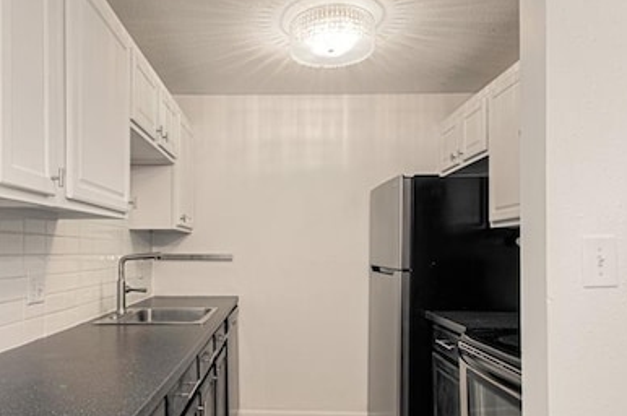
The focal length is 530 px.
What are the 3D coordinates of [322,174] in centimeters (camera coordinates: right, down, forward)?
(6, -24, 395)

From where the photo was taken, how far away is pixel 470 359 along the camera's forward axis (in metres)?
2.22

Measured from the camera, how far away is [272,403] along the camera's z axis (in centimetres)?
378

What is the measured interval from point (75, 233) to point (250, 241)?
1598 mm

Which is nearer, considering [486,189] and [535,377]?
[535,377]

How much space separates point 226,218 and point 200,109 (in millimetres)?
826

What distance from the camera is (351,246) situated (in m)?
3.90

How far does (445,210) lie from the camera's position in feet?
9.97

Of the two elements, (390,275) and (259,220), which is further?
(259,220)

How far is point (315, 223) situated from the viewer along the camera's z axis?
154 inches

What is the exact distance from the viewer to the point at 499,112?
106 inches

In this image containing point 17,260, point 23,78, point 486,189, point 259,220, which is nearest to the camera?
point 23,78

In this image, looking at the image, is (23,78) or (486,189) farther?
(486,189)

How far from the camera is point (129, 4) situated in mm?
2534

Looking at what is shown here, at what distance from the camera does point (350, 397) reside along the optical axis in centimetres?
380

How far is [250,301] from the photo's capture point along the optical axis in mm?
3869

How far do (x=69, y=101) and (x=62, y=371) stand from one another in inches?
31.5

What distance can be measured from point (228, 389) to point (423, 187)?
1640 mm

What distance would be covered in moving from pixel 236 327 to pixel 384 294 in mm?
1053

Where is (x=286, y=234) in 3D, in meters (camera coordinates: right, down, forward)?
(-0.20, 0.20, 3.91)

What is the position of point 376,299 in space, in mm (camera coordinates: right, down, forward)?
(413, 619, 3557)

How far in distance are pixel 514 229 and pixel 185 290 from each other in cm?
227

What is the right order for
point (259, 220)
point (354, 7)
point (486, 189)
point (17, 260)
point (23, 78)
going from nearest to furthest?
point (23, 78)
point (17, 260)
point (354, 7)
point (486, 189)
point (259, 220)
